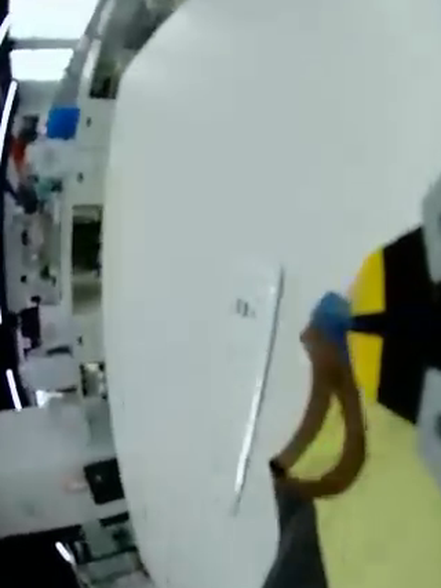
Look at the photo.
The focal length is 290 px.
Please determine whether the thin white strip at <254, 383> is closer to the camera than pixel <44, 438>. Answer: Yep.
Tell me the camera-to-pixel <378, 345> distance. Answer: Pixel <378, 345> sits about 0.086 m away.
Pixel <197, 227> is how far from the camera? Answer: About 0.307 m.
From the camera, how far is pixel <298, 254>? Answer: Pixel <298, 254> sits about 0.195 m away.
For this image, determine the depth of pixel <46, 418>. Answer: Looks like 2.425 m.
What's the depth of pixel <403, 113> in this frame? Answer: 0.117 m, roughly.
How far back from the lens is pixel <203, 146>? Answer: 0.290 m, roughly.
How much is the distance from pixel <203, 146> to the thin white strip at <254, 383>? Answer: That's roughly 0.248 m.
